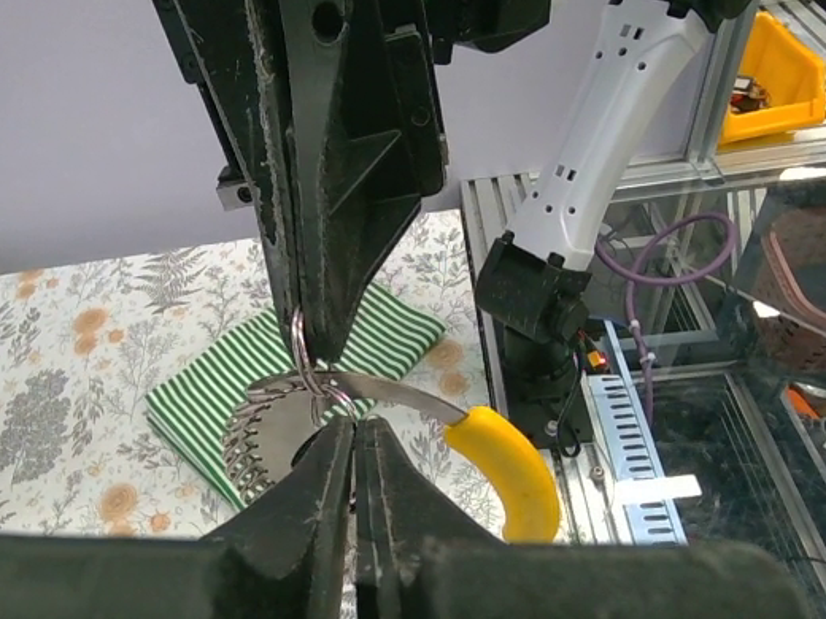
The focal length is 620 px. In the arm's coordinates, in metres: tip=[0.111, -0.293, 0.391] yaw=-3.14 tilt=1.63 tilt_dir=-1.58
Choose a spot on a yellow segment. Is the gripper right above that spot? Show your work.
Yellow segment: pixel (483, 437)
Spot straight below the gripper: below the image
Offset right in the image ≈ 0.032 m
Offset up in the image ≈ 0.008 m
Image right, in the arm's axes = (cos(yaw), sin(yaw)) = (cos(-3.14), sin(-3.14)) = (-1.000, -0.002)
Image up, in the arm's axes = (-sin(yaw), cos(yaw)) = (0.002, -1.000)
Move = offset right × image right + offset up × image up = 0.032 × (-1.000, -0.002) + 0.008 × (0.002, -1.000) = (-0.032, -0.008) m
Target = tip + move = (0.111, -0.293) + (-0.032, -0.008) = (0.079, -0.301) m
Distance to move = √((-0.032)² + (-0.008)²) = 0.033 m
Lined up (within 0.02 m)? 0.033 ≥ 0.02, so no
